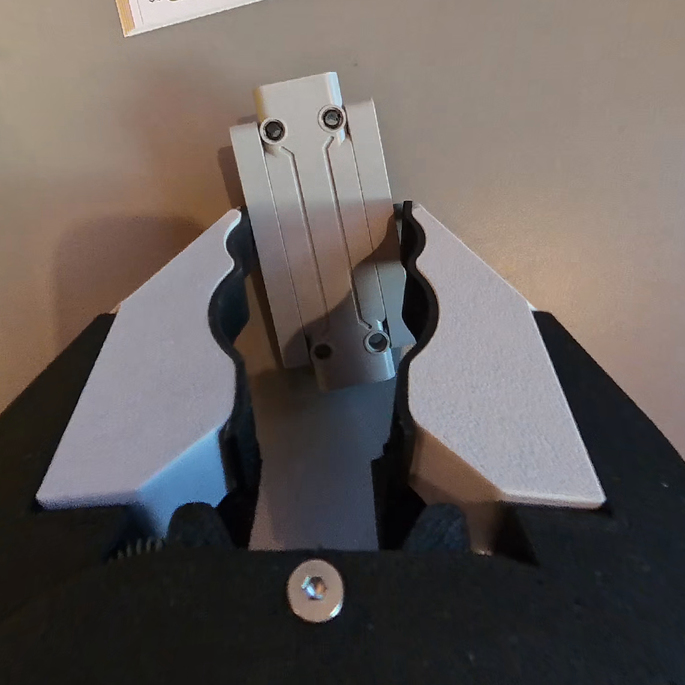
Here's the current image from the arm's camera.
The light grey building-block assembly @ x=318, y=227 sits 13.2 centimeters from the camera.
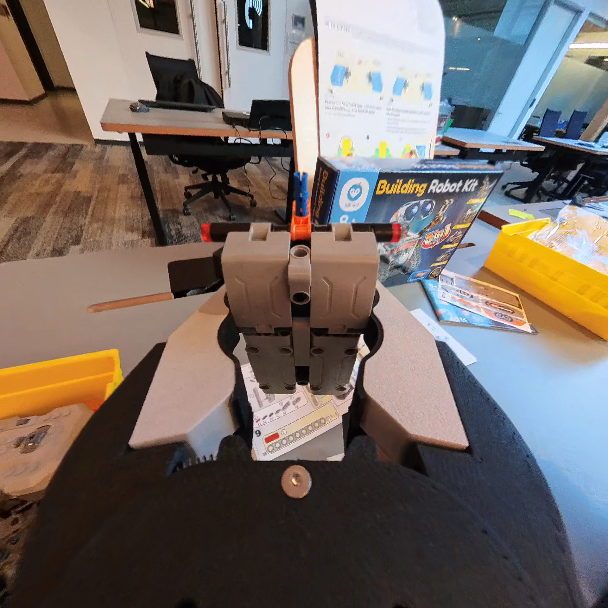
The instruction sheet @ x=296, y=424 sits 29.7 centimeters from the camera.
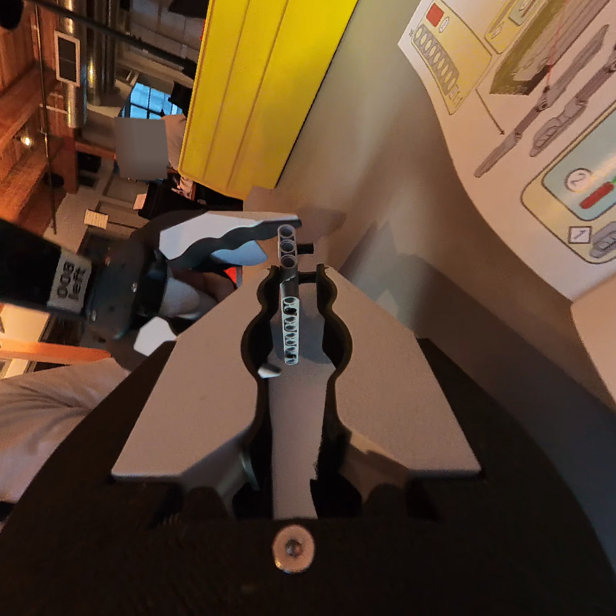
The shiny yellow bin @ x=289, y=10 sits 25.9 centimeters from the camera.
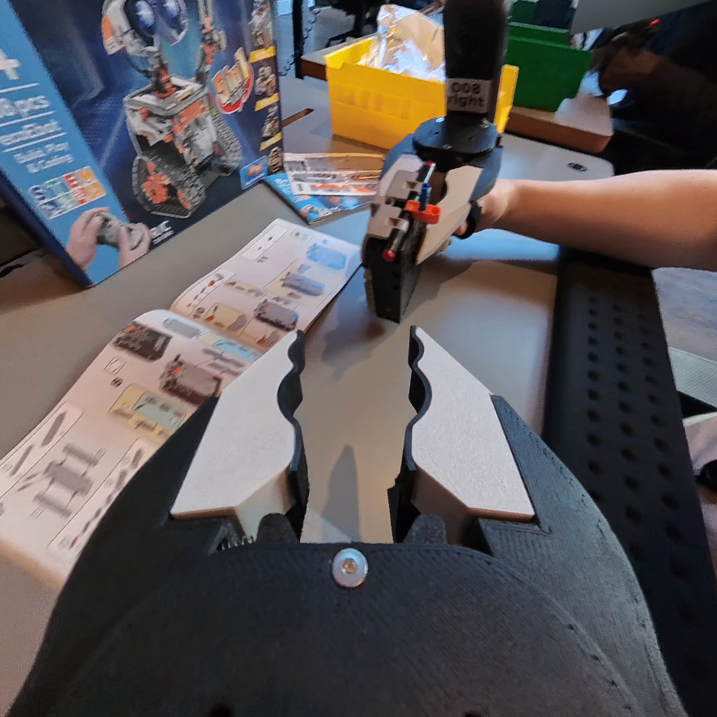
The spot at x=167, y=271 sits 30.9 centimeters from the camera.
